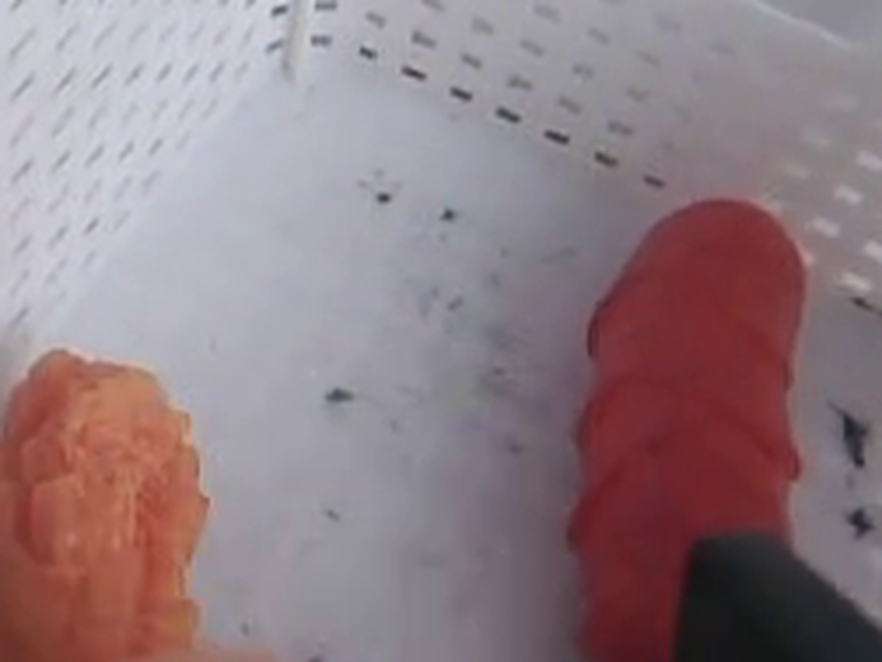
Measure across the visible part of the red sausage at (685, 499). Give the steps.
True size ≈ 2.7 cm
Edges: (581, 492), (787, 507)
Size in the image = √((787 - 581)² + (507 - 492)²) = 207 px
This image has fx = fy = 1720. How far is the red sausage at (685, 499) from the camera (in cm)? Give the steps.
Distance from the camera = focal length × true size / size in the image = 1720 × 2.7 / 207 = 22.4 cm
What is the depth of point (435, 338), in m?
0.262
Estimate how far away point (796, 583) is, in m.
0.108
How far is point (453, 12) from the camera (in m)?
0.277
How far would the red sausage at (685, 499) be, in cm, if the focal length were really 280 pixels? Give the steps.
Distance from the camera = focal length × true size / size in the image = 280 × 2.7 / 207 = 3.7 cm
